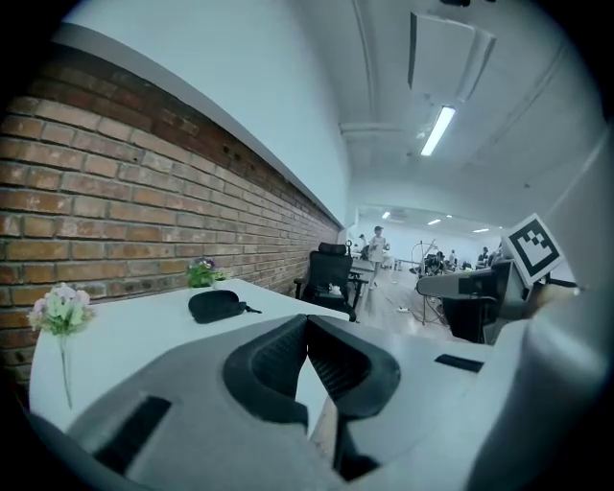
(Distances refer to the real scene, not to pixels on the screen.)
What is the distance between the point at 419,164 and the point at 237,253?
3991 mm

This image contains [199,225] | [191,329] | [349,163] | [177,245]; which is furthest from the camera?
[349,163]

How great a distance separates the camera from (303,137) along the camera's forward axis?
2.993 feet

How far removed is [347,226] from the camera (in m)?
3.503

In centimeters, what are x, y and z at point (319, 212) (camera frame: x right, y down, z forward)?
(17.9, -44.3, 193.4)

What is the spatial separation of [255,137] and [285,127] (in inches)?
11.22

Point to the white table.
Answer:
(133, 336)

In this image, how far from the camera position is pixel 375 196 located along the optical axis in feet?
10.485

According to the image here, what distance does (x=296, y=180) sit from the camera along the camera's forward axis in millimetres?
1000

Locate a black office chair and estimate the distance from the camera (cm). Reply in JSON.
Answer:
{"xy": [330, 279], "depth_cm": 160.1}

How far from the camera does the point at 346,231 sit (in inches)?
139.24

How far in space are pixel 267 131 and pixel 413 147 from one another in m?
2.969

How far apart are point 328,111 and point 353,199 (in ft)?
7.598

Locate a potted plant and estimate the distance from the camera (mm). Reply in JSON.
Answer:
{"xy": [201, 272], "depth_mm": 397}

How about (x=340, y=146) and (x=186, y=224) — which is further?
(x=340, y=146)

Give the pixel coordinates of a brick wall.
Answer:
(126,201)

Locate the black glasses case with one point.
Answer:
(216, 305)

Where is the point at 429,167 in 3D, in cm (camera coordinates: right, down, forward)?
(293.2, -186.2, 260.3)

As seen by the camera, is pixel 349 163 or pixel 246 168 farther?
pixel 349 163

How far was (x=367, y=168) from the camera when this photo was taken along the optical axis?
126.54 inches

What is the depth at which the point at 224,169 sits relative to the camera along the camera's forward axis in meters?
0.569

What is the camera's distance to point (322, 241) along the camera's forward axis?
2.307 m
